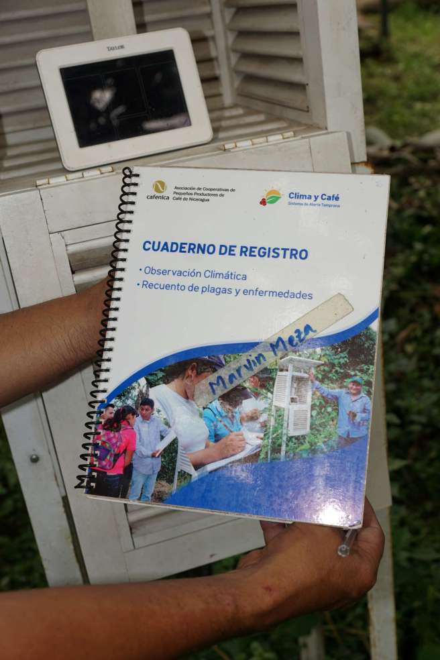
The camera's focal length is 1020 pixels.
Input: camera to the spiral notebook distance pls
Measure in cm. Digits only.
Output: 81.1
Input: am i right that the spot at pixel (178, 117) is further from camera than the spot at pixel (321, 421)
Output: Yes.
Input: The black spiral binding and the spot at pixel (3, 110): which of them is farther from the lens?
Output: spot at pixel (3, 110)
Input: Report the depth value at the spot at pixel (323, 289). Measure in cm. Digits only.
Output: 80.9
Input: Between the spot at pixel (323, 289) and the spiral notebook located at (240, 344), how far is it in cm? Digits only.
Output: 7.9
